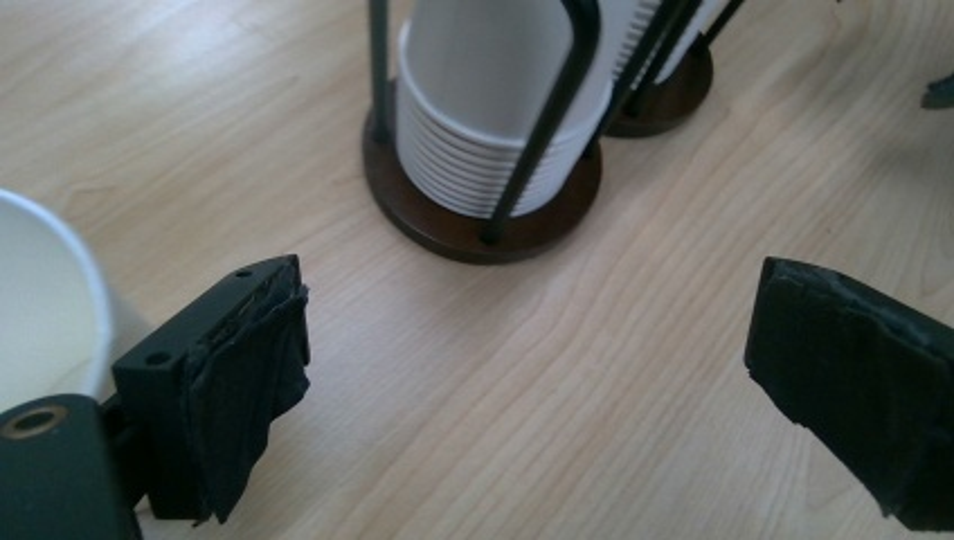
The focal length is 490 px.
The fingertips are eighty millimetres off the table.
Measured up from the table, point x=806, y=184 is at zero millimetres.
